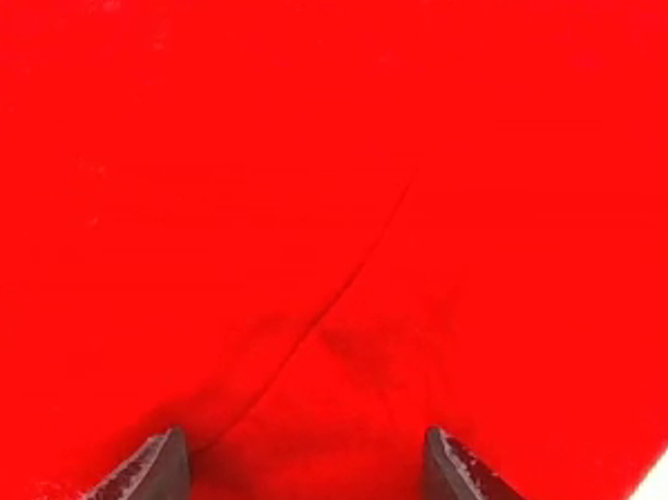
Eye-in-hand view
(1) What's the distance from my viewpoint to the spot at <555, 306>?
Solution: 153mm.
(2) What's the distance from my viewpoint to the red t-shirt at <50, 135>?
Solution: 157mm.
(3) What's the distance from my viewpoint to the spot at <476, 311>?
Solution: 152mm.
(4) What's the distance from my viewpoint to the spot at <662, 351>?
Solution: 155mm.
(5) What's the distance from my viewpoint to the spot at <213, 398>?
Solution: 155mm.
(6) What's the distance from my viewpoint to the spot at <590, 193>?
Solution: 156mm.
